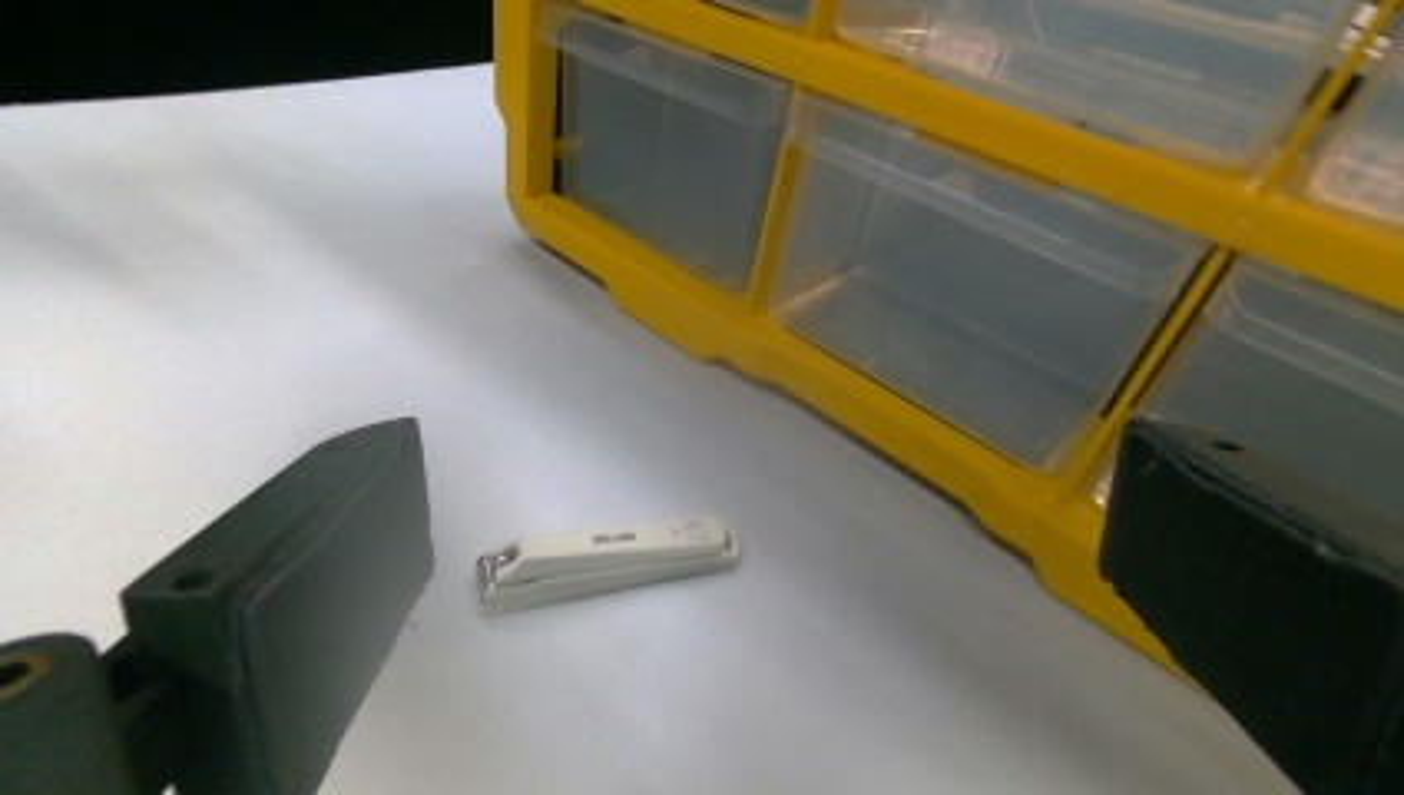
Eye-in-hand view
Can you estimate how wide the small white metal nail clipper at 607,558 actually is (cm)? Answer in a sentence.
Edge to edge, the small white metal nail clipper at 607,558 spans 1.7 cm.
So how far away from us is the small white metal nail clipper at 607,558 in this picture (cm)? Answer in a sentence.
The small white metal nail clipper at 607,558 sits 18.4 cm from the camera.
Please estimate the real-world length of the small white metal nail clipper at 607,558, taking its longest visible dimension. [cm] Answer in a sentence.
The span of the small white metal nail clipper at 607,558 along its longest direction is 6.9 cm.
